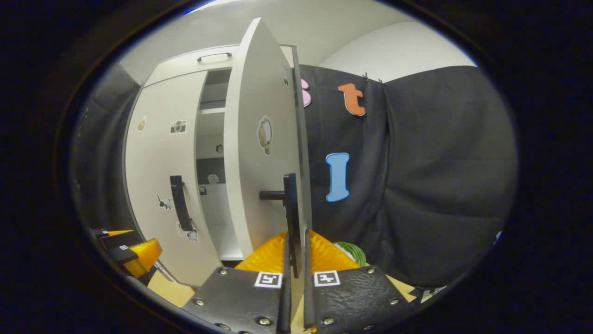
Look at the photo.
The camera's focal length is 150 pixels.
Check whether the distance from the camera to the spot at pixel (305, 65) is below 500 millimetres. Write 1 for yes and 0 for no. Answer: 0
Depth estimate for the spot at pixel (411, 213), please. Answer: Around 703 millimetres
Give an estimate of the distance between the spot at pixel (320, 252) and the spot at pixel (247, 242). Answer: Around 61 millimetres
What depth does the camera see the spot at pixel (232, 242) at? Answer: Around 421 millimetres
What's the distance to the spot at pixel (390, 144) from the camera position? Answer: Around 868 millimetres
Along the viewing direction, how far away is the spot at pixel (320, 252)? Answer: Around 97 millimetres
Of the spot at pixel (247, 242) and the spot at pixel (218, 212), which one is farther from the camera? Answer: The spot at pixel (218, 212)
